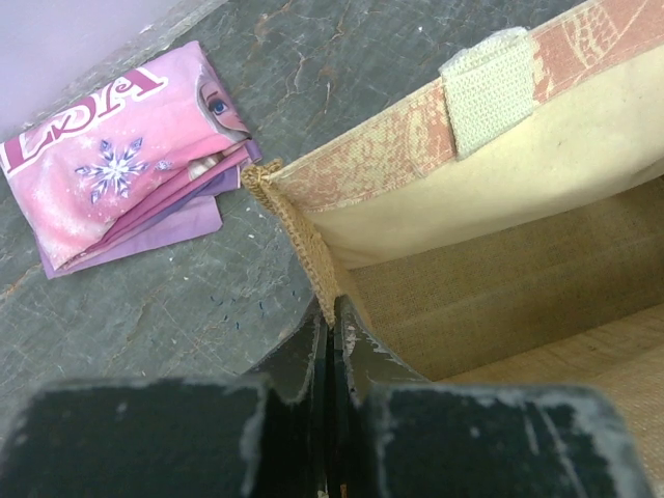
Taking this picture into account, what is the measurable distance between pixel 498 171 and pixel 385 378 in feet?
0.43

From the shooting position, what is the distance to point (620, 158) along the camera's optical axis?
202 mm

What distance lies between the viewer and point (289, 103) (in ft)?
1.32

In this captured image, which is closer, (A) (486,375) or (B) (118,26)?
(A) (486,375)

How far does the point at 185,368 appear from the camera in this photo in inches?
14.29

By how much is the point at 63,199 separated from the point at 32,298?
0.10 metres

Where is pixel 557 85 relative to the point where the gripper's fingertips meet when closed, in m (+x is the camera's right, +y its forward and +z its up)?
(0.092, 0.015, 0.086)

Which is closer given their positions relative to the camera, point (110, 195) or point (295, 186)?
point (295, 186)

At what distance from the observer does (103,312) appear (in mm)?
377

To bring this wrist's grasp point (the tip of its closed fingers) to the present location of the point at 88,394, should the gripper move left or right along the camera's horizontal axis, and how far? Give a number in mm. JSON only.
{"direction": "left", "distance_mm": 18}

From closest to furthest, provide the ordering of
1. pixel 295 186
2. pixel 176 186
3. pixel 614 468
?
pixel 614 468, pixel 295 186, pixel 176 186

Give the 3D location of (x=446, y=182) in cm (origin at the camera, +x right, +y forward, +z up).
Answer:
(4.5, 16.8, 2.7)

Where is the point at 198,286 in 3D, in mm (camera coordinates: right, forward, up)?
(-130, 376, -36)

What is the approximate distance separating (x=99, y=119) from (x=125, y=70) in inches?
2.91

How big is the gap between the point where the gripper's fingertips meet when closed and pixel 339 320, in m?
0.03

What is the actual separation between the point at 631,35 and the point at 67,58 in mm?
433

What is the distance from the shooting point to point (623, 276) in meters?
0.35

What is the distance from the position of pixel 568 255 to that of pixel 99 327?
43.4 centimetres

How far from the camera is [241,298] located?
37.1 cm

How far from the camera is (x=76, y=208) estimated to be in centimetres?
36.0

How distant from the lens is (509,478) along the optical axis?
1.15 inches

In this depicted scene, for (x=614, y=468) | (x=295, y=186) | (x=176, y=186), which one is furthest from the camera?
(x=176, y=186)

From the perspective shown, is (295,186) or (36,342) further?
(36,342)

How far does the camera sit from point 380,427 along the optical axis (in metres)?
0.03

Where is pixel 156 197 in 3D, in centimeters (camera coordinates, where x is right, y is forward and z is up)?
(-16.4, 36.2, 4.5)

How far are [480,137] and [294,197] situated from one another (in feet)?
0.25

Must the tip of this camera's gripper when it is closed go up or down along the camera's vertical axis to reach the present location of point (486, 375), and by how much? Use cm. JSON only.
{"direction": "down", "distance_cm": 8.7}
